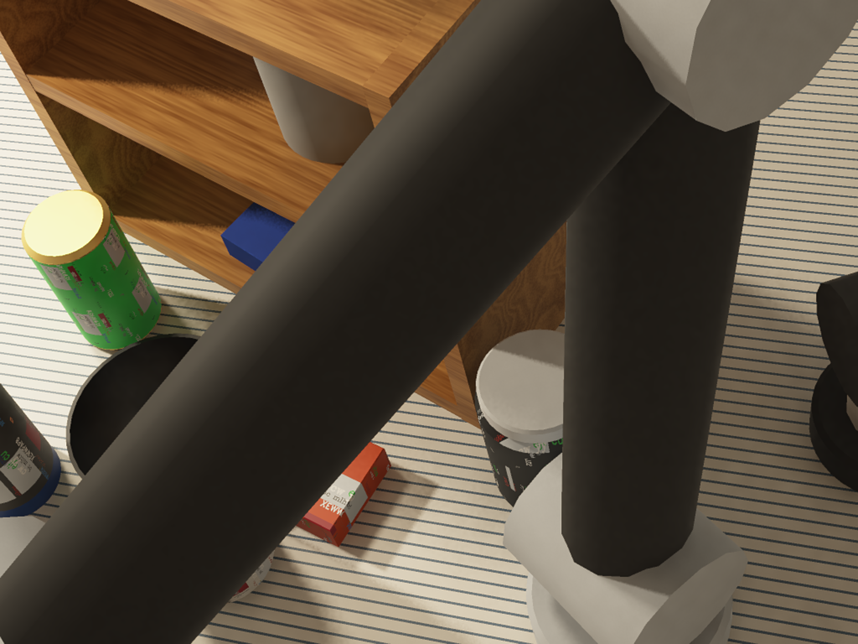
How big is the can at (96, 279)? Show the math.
Actual size ≈ 12.9 cm
Endpoints: (48, 198), (134, 341)
Apparent size = √((134 - 48)² + (341 - 198)²) = 167 px
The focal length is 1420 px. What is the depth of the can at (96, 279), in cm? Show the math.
Depth = focal length · actual size / apparent size = 1420 · 12.9 / 167 = 109.7 cm
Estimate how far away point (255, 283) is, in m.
0.511
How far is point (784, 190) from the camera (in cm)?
106.7
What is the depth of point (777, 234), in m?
1.046
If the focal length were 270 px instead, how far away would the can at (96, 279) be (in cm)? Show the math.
Depth = focal length · actual size / apparent size = 270 · 12.9 / 167 = 20.9 cm
